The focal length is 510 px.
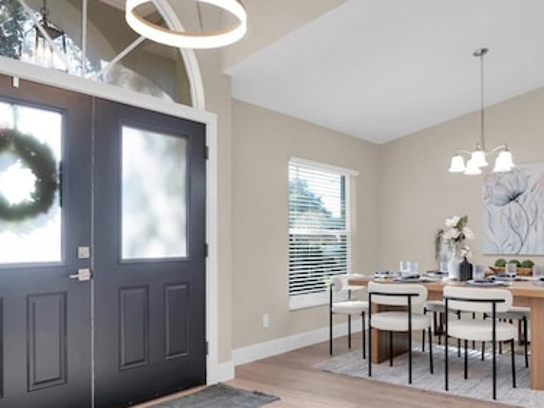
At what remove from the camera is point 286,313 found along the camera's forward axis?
5564mm

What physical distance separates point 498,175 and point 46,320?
5.15 m

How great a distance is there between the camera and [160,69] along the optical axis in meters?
4.18

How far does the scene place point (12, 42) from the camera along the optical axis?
3.32 metres

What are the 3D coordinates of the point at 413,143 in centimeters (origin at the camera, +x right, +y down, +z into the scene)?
(194, -82, 697)

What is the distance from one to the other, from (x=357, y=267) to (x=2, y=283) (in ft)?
14.6

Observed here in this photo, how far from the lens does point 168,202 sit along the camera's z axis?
4.10 metres

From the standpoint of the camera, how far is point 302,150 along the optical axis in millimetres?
5922

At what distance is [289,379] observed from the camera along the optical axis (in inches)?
172

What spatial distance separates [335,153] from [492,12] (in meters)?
2.66

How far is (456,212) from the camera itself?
6.45 metres

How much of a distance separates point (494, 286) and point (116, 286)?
116 inches

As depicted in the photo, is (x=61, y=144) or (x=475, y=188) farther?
(x=475, y=188)

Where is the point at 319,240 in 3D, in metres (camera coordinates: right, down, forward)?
(0.58, 0.44, 6.21)

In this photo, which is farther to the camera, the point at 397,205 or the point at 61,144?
the point at 397,205

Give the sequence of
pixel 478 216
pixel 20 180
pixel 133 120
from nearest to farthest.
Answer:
1. pixel 20 180
2. pixel 133 120
3. pixel 478 216

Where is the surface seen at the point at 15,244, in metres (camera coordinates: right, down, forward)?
(-1.55, 0.25, 3.24)

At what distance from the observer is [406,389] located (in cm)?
401

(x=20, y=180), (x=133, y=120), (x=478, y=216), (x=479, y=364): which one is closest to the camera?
(x=20, y=180)

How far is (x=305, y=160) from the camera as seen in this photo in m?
5.92

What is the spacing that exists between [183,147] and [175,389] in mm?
1916

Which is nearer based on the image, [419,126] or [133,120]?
[133,120]

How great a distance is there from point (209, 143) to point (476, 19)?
2.44 metres
